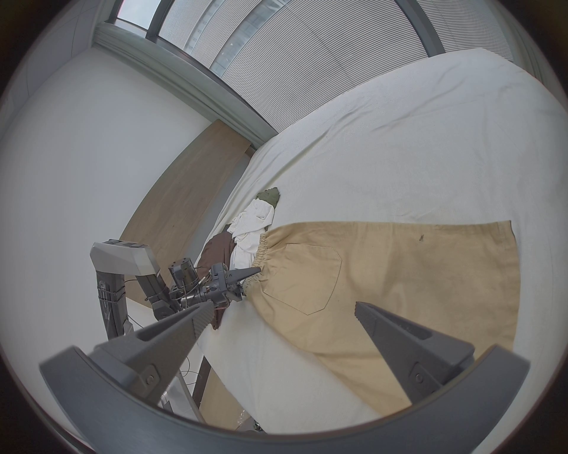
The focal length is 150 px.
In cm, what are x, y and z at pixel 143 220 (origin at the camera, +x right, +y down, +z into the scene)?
(-83.7, -4.7, 71.7)

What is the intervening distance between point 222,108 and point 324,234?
4.397 feet

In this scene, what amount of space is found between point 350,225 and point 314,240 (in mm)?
76

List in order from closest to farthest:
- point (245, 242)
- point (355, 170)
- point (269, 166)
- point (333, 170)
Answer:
1. point (355, 170)
2. point (333, 170)
3. point (245, 242)
4. point (269, 166)

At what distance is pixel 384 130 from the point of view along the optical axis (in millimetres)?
331

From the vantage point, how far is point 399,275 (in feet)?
0.565

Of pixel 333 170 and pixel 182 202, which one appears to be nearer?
pixel 333 170

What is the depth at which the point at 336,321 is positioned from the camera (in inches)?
7.44

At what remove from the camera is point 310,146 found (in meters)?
0.580

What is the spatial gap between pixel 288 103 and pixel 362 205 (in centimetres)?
118.7

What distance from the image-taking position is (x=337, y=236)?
0.862ft

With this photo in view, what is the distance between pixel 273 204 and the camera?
527mm

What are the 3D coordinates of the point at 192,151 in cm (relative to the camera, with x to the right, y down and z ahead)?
(-67.6, -56.4, 96.2)

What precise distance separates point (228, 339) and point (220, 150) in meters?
1.255

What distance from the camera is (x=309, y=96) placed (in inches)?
36.12

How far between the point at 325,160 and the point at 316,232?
0.285m

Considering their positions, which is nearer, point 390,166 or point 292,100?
point 390,166

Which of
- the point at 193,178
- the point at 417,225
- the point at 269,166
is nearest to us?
the point at 417,225

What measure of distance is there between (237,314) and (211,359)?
7.46 inches

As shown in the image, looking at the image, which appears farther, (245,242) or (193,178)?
(193,178)

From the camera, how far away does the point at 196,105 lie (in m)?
0.992

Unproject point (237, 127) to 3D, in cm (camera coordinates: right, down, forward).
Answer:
(-40.4, -87.1, 115.6)

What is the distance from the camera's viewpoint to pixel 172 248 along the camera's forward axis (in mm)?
805
